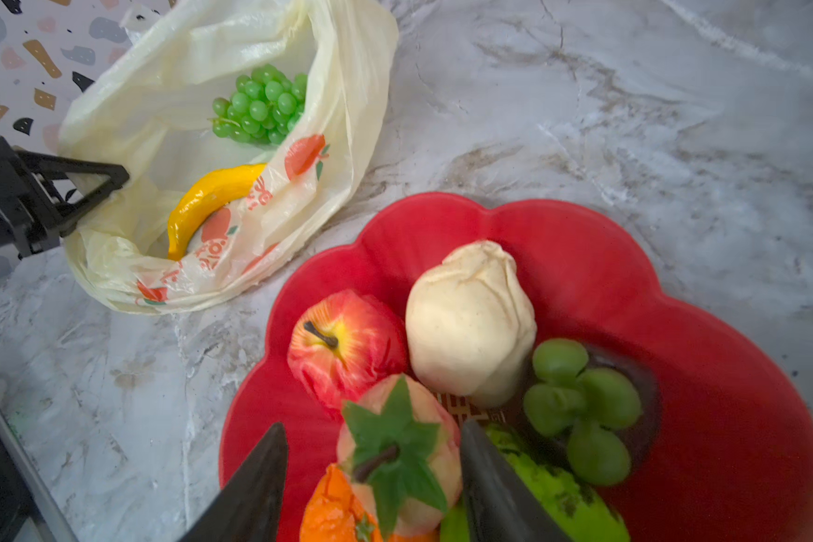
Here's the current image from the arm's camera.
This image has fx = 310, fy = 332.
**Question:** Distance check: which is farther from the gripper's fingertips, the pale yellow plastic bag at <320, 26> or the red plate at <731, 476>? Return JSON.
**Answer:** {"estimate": "pale yellow plastic bag"}

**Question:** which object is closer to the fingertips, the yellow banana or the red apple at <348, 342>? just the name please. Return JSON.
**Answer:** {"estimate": "red apple"}

